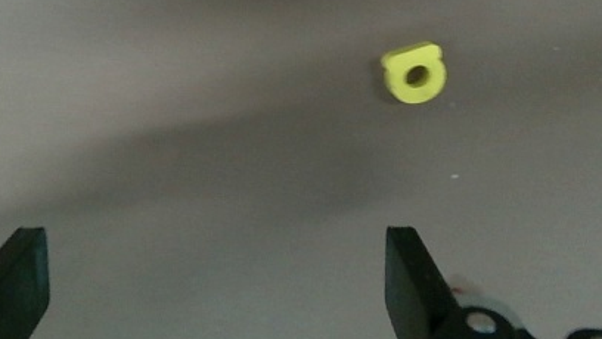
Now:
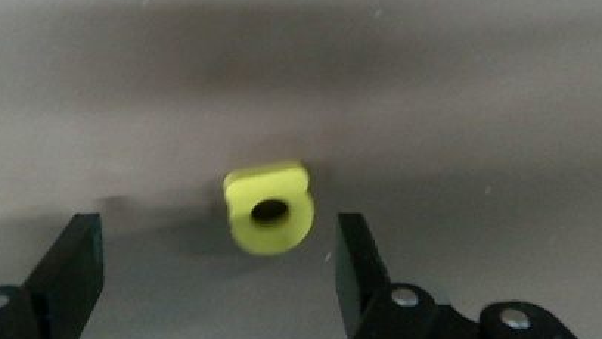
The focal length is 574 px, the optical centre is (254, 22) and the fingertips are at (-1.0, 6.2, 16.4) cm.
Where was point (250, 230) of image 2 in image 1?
[404, 88]
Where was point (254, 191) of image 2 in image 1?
[404, 62]
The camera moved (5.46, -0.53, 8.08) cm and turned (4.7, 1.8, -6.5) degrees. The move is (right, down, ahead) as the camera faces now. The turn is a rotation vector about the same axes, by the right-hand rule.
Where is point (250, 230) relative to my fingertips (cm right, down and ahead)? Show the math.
Same point in image 1: (404, 88)
Lens distortion: small
With the camera's turn undone = (404, 88) rotated by (-4.7, -1.8, 6.5) degrees = (376, 151)
Parallax in x = 376 − 250 = 126 px
Pixels from centre = 376 − 254 = 122 px
Depth = (focal length × move right − pixels from centre × move ahead) / parallax = (574 × 5.46 − 122 × 8.08) / 126 = (3134.04 − 985.76) / 126 = 2148.28 / 126 = 17.0 cm
Right of the camera = (x − centre x) × depth / focal length = (250 − 254) × 17.0 / 574 = -0.1 cm
Down from the camera = (y − centre y) × depth / focal length = (230 − 22) × 17.0 / 574 = 6.2 cm
From the fingertips = (right, down, depth) − fingertips = (-0.1, 6.2, 17.0) − (-1.0, 6.2, 16.4) = (0.9, 0.0, 0.6) cm
Between the fingers? maybe
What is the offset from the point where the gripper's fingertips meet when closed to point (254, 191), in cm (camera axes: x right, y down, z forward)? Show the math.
Same point in image 1: (404, 62)
Lens distortion: small
With the camera's turn undone = (404, 62) rotated by (-4.7, -1.8, 6.5) degrees = (378, 125)
Parallax in x = 378 − 254 = 124 px
Pixels from centre = 378 − 254 = 124 px
Depth = (focal length × move right − pixels from centre × move ahead) / parallax = (574 × 5.46 − 124 × 8.08) / 124 = (3134.04 − 1001.92) / 124 = 2132.12 / 124 = 17.2 cm
Right of the camera = (x − centre x) × depth / focal length = (254 − 254) × 17.2 / 574 = 0.0 cm
Down from the camera = (y − centre y) × depth / focal length = (191 − 22) × 17.2 / 574 = 5.1 cm
From the fingertips = (right, down, depth) − fingertips = (0.0, 5.1, 17.2) − (-1.0, 6.2, 16.4) = (1.0, -1.1, 0.8) cm
Between the fingers? maybe
